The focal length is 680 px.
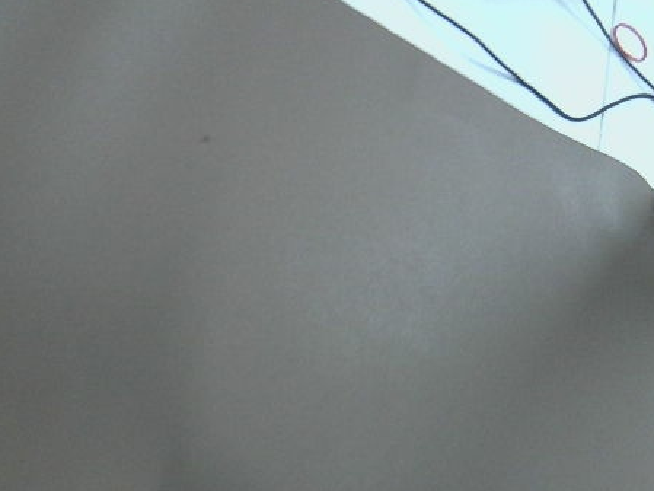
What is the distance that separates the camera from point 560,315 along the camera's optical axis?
0.332 meters

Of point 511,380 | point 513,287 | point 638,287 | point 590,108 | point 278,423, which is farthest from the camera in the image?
point 590,108

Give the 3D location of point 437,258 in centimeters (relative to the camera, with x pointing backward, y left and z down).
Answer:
(-31.4, -5.1, 0.6)

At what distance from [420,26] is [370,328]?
1.106 feet

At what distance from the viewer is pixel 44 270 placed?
9.32 inches

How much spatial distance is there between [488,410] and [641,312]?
0.119 meters

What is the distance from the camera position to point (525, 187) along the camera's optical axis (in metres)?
0.358

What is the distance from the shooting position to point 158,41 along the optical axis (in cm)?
29.9

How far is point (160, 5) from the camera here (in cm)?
30.8

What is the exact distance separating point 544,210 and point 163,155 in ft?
0.646

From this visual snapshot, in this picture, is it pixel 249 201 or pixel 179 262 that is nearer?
pixel 179 262

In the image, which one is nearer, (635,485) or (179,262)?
(179,262)

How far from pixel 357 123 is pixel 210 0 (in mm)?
89

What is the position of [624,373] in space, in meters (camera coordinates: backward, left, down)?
(-0.333, -0.145, 0.063)

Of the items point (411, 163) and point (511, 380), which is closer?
point (511, 380)

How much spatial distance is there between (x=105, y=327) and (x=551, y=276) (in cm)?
21.6

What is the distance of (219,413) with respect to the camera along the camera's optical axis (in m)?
0.241

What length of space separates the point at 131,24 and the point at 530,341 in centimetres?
22.9

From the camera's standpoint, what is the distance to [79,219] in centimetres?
25.0

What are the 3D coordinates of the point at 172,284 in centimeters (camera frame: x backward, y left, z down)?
(-25.5, 5.9, 1.5)

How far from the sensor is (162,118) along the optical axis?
28.4cm

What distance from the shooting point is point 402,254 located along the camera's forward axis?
0.307m

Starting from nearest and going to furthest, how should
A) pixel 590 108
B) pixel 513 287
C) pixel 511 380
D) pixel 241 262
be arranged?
pixel 241 262 → pixel 511 380 → pixel 513 287 → pixel 590 108
